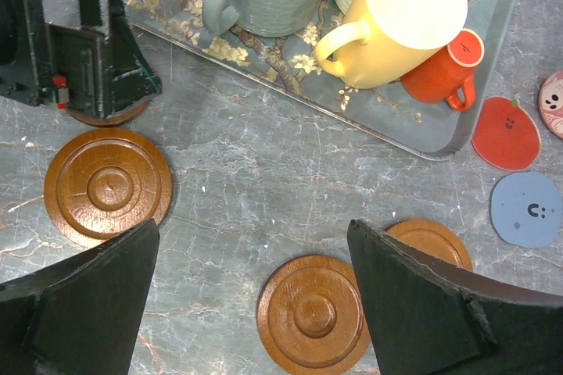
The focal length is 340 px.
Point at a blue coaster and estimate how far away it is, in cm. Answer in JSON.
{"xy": [525, 205], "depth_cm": 35.7}
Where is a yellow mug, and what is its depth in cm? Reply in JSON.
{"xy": [392, 33], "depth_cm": 24.4}
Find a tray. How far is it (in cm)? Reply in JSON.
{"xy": [428, 129], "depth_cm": 35.3}
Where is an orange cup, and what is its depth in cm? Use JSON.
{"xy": [442, 76], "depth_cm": 31.7}
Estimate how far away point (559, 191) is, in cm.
36.6
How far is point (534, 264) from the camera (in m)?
0.351
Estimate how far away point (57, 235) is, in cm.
29.8
